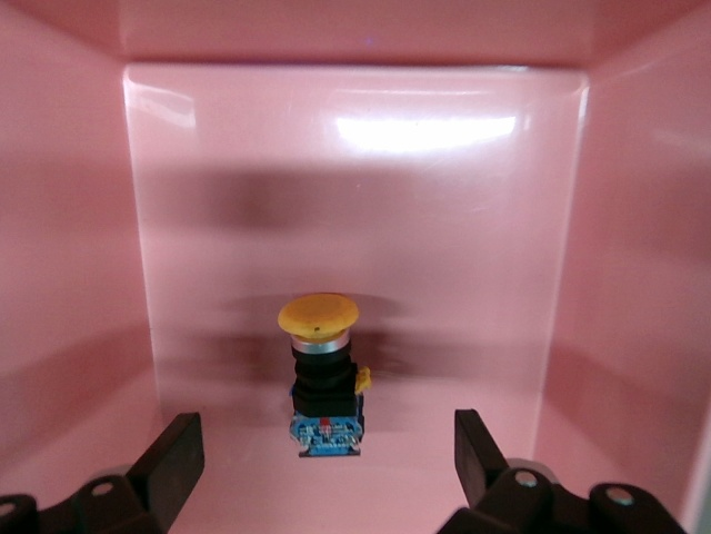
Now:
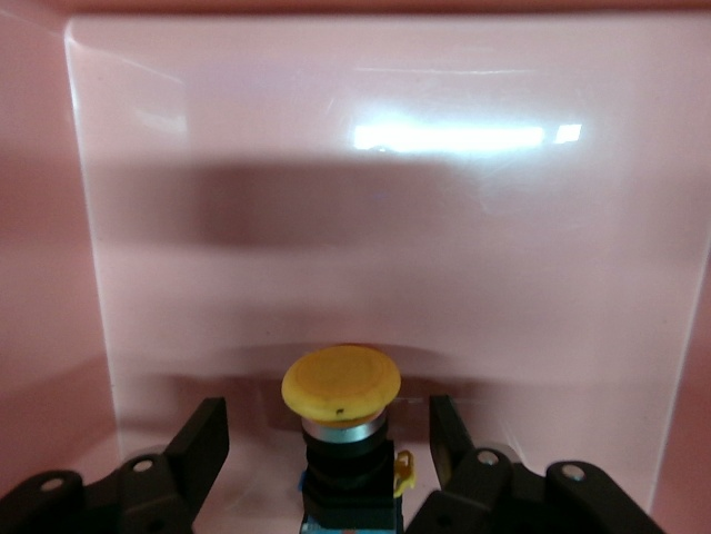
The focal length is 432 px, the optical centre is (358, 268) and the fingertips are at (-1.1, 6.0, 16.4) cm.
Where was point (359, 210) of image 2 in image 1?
[331, 199]
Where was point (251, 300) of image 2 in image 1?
[255, 264]
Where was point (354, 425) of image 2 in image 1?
[327, 341]
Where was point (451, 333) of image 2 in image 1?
[396, 285]
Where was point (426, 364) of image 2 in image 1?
[378, 307]
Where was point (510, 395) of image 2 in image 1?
[437, 330]
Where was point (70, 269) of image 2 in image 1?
[124, 244]
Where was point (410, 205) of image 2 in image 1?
[366, 195]
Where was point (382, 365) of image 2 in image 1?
[347, 304]
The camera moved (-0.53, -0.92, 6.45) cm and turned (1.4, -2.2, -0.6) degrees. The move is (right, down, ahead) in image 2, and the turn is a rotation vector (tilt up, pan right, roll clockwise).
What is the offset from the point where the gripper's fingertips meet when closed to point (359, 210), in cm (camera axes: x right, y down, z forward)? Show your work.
Match in image 1: (331, 199)
Lens distortion: small
With the camera's turn undone = (331, 199) rotated by (-1.4, 2.2, 0.6) degrees = (348, 210)
Parallax in x = 348 - 359 = -11 px
Pixels from centre = 348 - 358 = -10 px
Depth = (focal length * move right - pixels from centre * move ahead) / parallax = (432 * (-0.53) - (-10) * 6.45) / (-11) = (-228.96 - (-64.5)) / (-11) = -164.46 / (-11) = 15.0 cm
Right of the camera = (x - centre x) * depth / focal length = (359 - 358) * 15.0 / 432 = 0.0 cm
Down from the camera = (y - centre y) * depth / focal length = (210 - 268) * 15.0 / 432 = -2.0 cm
From the fingertips = (right, down, depth) - fingertips = (0.0, -2.0, 15.0) - (-1.1, 6.0, 16.4) = (1.1, -8.0, -1.4) cm
Between the fingers? no
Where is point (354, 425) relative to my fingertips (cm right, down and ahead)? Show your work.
Match in image 1: (327, 341)
Lens distortion: small
With the camera's turn undone = (327, 341) rotated by (-1.4, 2.2, 0.6) degrees = (343, 352)
Parallax in y = 352 - 425 = -73 px
Pixels from centre = 352 - 268 = 84 px
Depth = (focal length * move down - pixels from centre * move ahead) / parallax = (432 * (-0.92) - 84 * 6.45) / (-73) = (-397.44 - 541.8) / (-73) = -939.24 / (-73) = 12.9 cm
Right of the camera = (x - centre x) * depth / focal length = (354 - 358) * 12.9 / 432 = -0.1 cm
Down from the camera = (y - centre y) * depth / focal length = (425 - 268) * 12.9 / 432 = 4.7 cm
From the fingertips = (right, down, depth) - fingertips = (-0.1, 4.7, 12.9) - (-1.1, 6.0, 16.4) = (1.0, -1.3, -3.5) cm
Between the fingers? maybe
